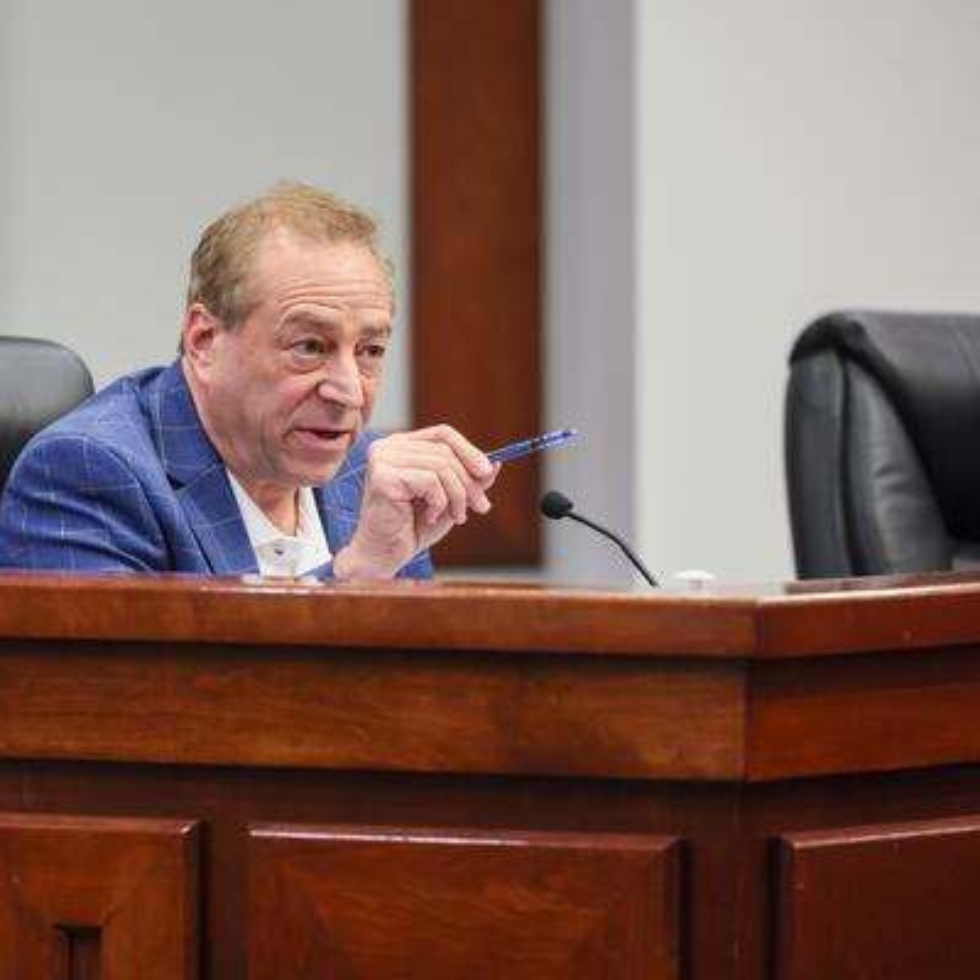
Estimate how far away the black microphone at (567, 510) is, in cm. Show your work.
Edge pixels: (539, 503), (660, 583)
True span across the view ≈ 11.6 cm
Span in pixels = sqrt((660 - 539)^2 + (583 - 503)^2) = 145 px
Focal length ≈ 9450 px
Depth = focal length * true span / span in pixels = 9450 * 11.6 / 145 = 756.0 cm
